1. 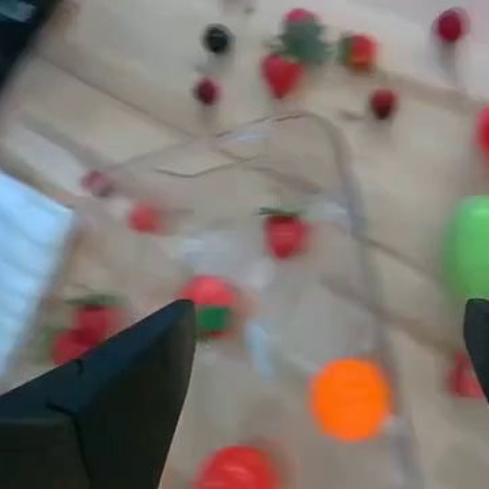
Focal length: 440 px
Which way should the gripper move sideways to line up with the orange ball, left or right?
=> Right.
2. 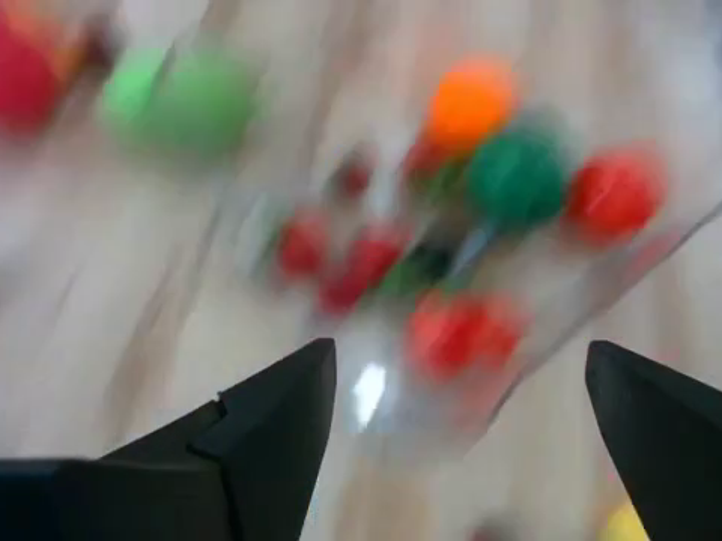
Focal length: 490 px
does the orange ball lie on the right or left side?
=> Right.
